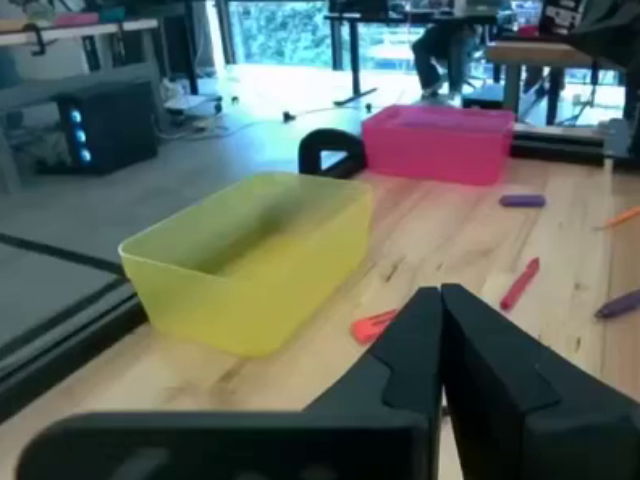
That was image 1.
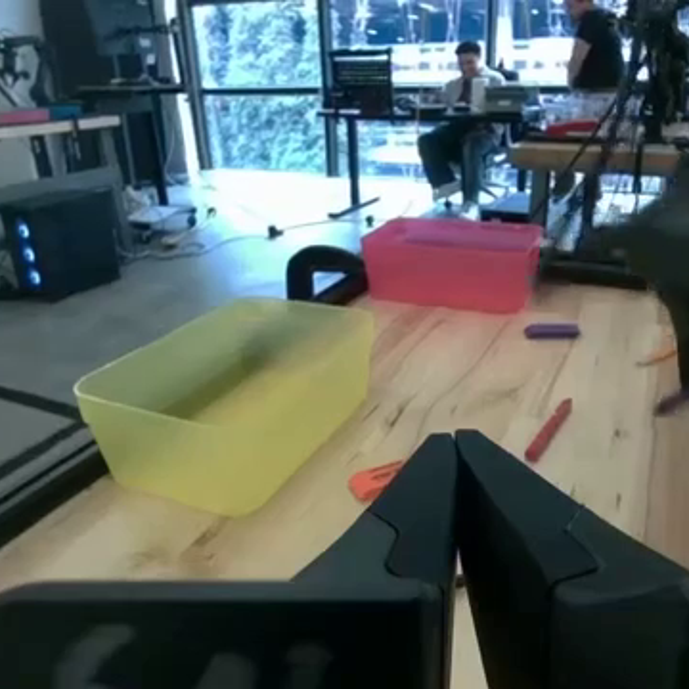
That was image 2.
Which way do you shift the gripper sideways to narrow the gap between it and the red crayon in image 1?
right
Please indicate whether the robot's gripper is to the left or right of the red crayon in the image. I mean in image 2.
left
